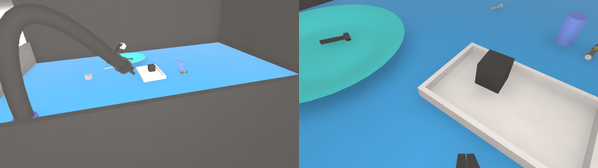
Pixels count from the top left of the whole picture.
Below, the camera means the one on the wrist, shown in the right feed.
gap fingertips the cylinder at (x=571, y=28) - 27.6cm
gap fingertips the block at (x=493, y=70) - 10.7cm
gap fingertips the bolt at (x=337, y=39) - 30.3cm
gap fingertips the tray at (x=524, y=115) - 9.5cm
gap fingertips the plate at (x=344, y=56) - 26.0cm
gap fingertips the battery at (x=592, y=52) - 27.9cm
